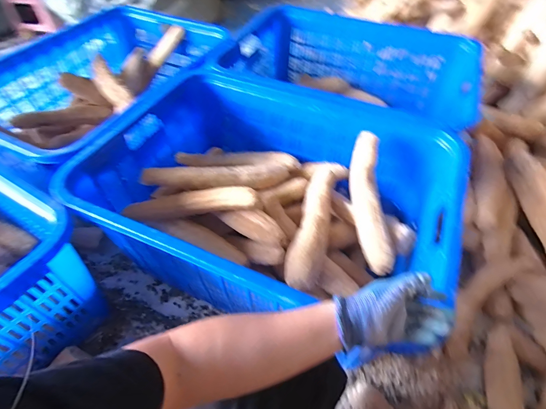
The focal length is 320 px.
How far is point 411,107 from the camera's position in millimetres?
1363

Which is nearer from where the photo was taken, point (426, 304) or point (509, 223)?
point (426, 304)

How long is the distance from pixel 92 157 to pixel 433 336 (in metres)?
0.769

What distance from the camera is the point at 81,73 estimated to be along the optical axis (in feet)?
4.274

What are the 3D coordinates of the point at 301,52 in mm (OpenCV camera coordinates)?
(122, -665, 1388)

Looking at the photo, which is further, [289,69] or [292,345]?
[289,69]

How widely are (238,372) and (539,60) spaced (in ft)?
4.762

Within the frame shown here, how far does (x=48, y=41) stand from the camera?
3.807ft

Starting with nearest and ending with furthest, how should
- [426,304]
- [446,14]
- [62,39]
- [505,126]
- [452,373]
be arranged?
[426,304] < [452,373] < [505,126] < [62,39] < [446,14]

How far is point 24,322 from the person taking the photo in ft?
2.116

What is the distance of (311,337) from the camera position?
1.219 feet

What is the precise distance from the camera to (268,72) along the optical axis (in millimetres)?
1357

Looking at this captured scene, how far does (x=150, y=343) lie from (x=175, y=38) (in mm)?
1195

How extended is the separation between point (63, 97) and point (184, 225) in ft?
2.695

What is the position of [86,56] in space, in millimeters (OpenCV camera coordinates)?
(-760, -603, 1294)

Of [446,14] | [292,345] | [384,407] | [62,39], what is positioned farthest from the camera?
[446,14]

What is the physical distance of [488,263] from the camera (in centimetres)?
86.1

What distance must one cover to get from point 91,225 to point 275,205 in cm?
59.3

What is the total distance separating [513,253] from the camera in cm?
87.8

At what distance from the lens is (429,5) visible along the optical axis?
6.391 ft

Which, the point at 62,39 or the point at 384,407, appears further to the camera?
the point at 62,39

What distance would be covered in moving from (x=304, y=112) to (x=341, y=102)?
0.104 meters

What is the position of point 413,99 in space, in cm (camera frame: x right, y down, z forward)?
(59.8, -44.7, 135.5)
